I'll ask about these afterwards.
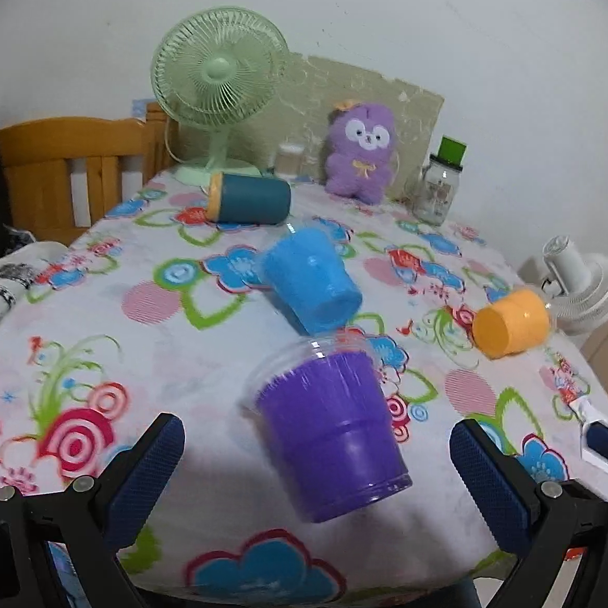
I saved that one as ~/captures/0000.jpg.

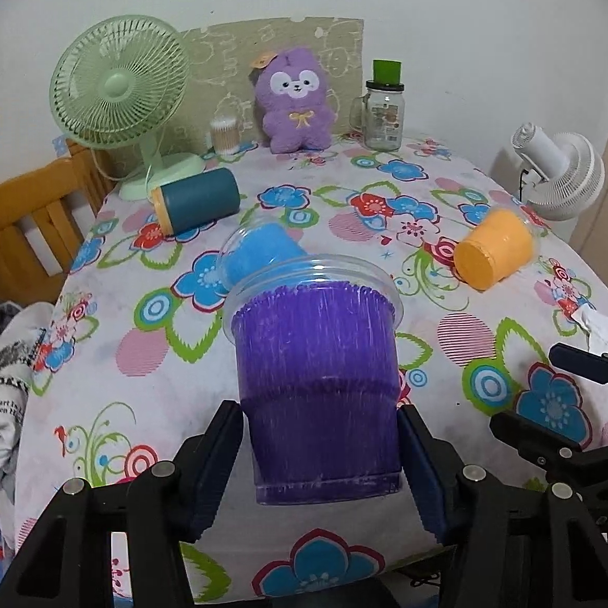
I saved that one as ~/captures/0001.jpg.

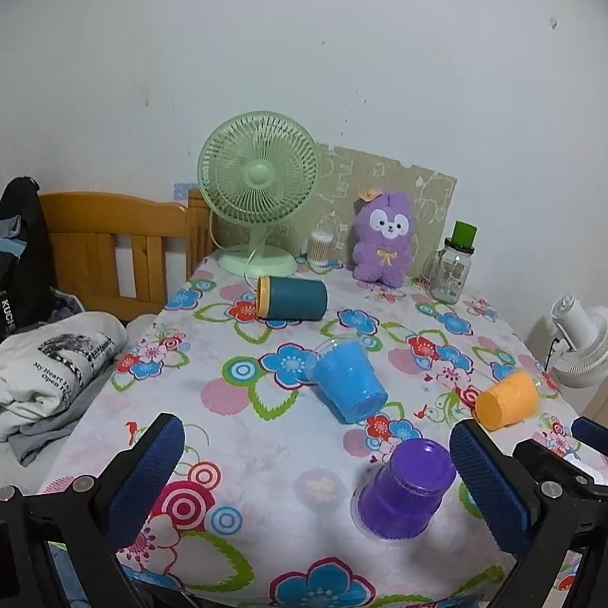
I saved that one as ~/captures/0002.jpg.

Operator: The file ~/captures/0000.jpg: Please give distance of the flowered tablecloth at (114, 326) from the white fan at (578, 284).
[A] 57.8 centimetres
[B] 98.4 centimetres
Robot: [B]
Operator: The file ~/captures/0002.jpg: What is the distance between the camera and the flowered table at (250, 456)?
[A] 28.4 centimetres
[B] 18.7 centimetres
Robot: [A]
